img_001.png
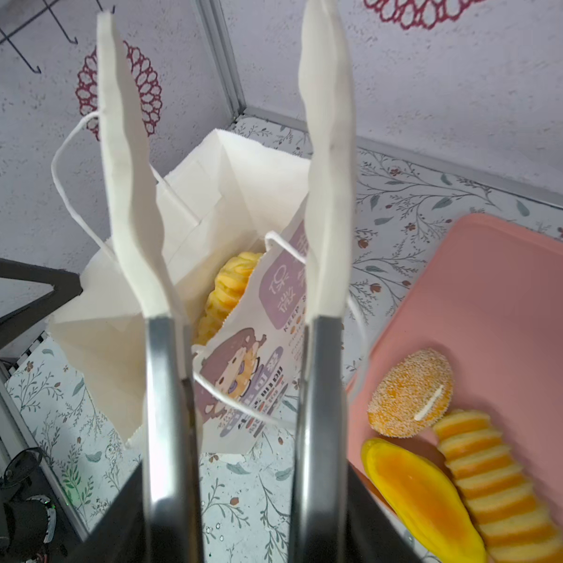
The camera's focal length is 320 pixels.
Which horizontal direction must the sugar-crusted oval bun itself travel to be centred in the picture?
left
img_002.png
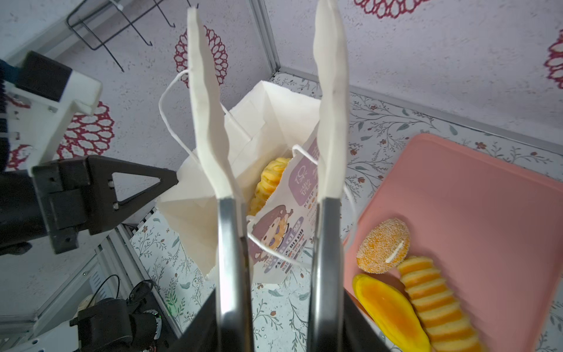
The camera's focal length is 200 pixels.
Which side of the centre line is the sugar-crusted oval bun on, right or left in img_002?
right
